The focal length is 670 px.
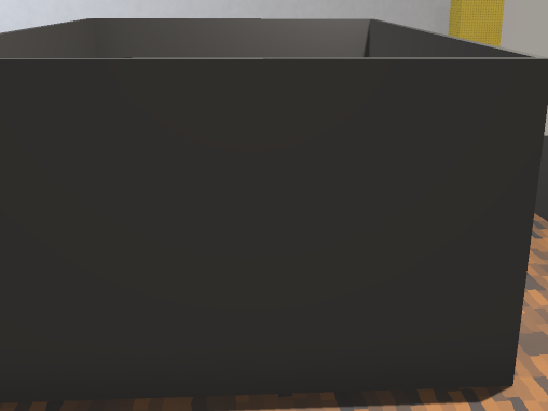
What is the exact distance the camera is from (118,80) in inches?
15.10

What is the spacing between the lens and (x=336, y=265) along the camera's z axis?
0.42 metres

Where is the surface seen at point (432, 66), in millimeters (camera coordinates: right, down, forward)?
(91, -80, 386)

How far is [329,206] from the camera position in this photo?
0.41 meters

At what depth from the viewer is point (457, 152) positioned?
40.2 centimetres

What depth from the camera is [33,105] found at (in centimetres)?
38.6

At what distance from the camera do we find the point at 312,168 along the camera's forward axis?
40.3 cm

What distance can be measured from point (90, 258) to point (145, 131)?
88 millimetres

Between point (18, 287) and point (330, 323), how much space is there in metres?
0.20

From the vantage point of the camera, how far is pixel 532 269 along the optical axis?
647 millimetres

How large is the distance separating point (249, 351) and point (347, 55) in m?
0.62

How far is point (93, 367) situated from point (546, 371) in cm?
31.4

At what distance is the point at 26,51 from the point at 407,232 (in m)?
0.44

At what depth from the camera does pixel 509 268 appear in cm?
42.7

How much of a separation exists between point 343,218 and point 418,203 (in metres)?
0.05

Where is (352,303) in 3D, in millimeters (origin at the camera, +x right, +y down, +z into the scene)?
(51, 63, 431)

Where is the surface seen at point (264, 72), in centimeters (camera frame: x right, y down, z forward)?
(-0.5, -7.6, 38.5)

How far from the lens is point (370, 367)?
0.45m
